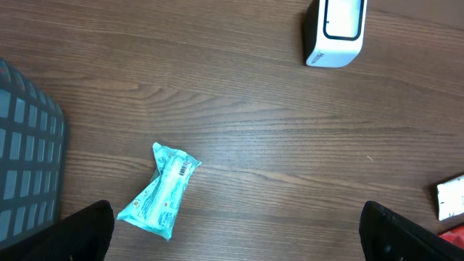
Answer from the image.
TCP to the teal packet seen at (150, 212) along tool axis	0.178 m.
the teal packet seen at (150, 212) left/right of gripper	Left.
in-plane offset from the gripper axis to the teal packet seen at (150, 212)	0.118 m left, then 0.179 m down.
